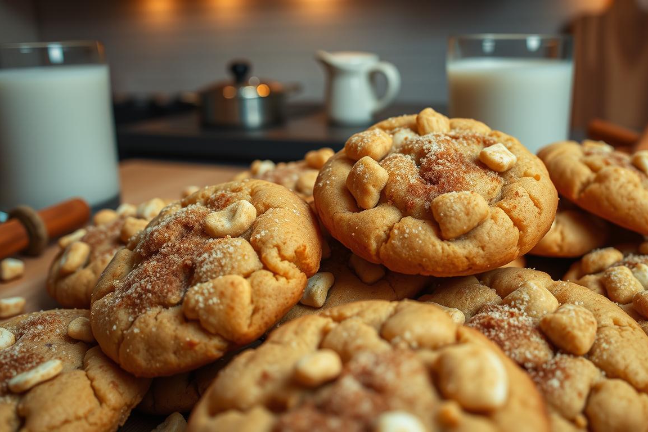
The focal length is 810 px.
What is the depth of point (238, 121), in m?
0.632
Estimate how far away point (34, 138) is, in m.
0.425
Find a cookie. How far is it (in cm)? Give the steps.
Pixel: (436, 197)
Opposite edges: (313, 190), (556, 203)
Apparent span = √((556 − 313)² + (203 − 190)²) = 243 px
Physical span ≈ 9.1 cm
Distance from the camera = focal length × physical span / apparent span = 810 × 9.1 / 243 = 30.3 cm
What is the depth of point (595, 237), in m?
0.338
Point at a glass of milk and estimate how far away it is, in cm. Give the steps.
Pixel: (513, 84)
Opposite edges: (446, 58), (569, 107)
Apparent span = √((569 − 446)² + (107 − 58)²) = 132 px
Physical span ≈ 7.4 cm
Distance from the camera = focal length × physical span / apparent span = 810 × 7.4 / 132 = 45.4 cm
